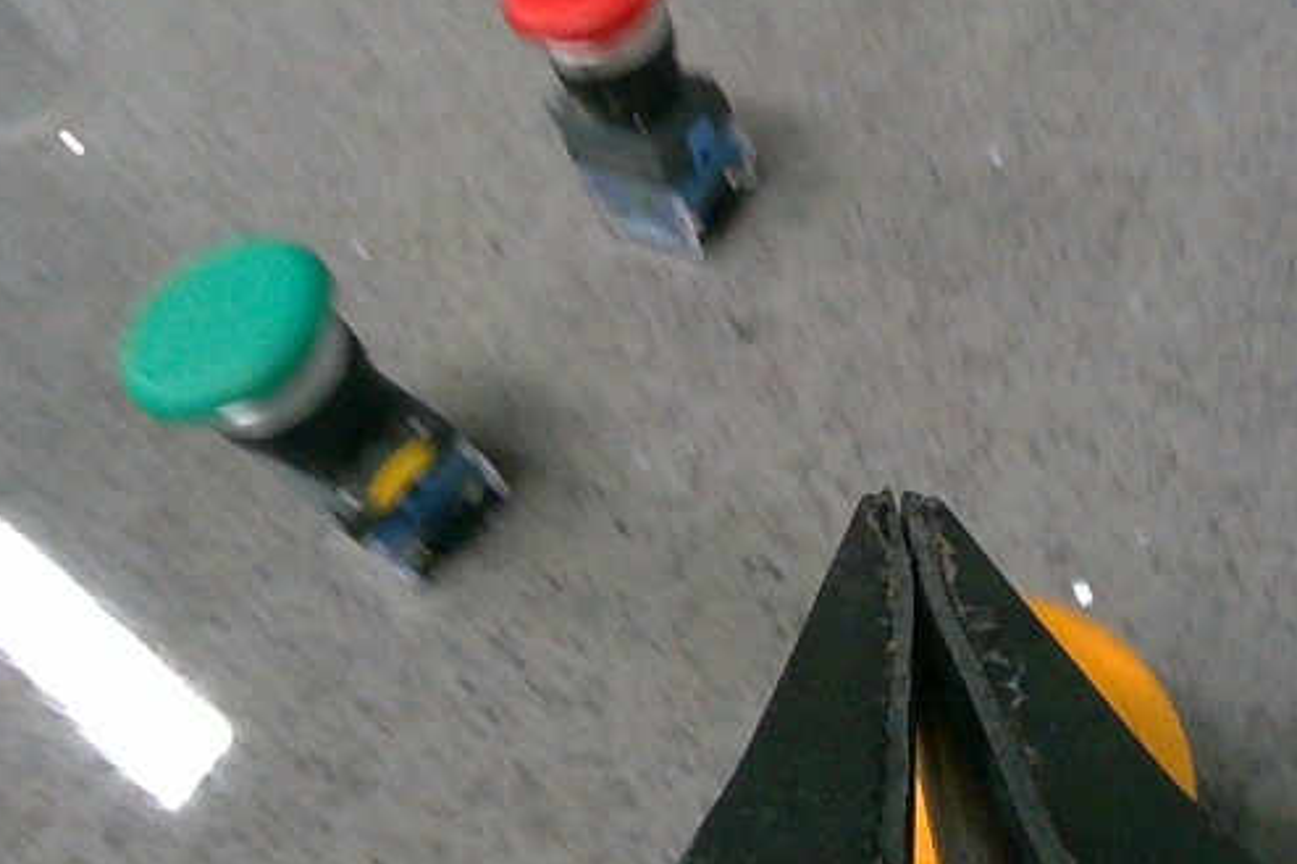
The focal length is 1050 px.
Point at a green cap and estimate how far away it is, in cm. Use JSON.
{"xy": [232, 321], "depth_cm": 18.4}
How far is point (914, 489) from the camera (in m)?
0.225
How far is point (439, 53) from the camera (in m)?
0.360
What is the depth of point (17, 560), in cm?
25.7
